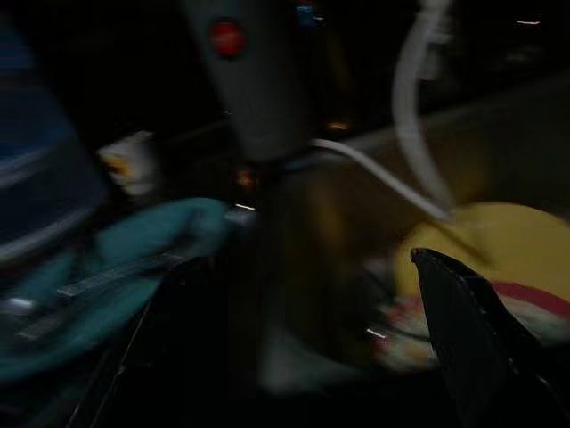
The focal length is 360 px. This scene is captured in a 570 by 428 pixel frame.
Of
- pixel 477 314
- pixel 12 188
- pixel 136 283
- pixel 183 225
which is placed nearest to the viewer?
pixel 477 314

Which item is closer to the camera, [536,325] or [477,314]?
[477,314]

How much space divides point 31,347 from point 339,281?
372 millimetres

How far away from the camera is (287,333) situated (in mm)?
242

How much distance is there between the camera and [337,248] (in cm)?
51.5

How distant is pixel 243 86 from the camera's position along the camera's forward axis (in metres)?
0.445

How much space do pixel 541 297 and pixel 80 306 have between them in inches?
17.12

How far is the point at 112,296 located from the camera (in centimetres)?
26.9

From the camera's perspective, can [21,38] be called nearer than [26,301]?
No

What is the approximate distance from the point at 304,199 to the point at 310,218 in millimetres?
28

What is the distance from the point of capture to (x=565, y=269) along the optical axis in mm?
380

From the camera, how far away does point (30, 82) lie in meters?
0.526

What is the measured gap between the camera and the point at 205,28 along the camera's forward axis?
1.382 feet

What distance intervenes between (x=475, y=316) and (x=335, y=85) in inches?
18.35

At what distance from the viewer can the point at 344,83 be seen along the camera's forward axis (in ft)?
1.642

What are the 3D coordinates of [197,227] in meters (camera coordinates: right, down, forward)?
(-0.077, 0.017, 0.318)

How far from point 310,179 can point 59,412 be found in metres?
0.373

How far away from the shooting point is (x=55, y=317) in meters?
0.265

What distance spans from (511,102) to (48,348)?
0.548 meters

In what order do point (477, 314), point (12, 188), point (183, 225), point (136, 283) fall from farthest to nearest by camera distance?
1. point (12, 188)
2. point (183, 225)
3. point (136, 283)
4. point (477, 314)

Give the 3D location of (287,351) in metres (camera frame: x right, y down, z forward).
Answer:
(0.002, 0.087, 0.219)

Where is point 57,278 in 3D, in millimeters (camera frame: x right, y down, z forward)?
(-211, 65, 332)

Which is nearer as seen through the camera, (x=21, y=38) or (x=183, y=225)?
(x=183, y=225)
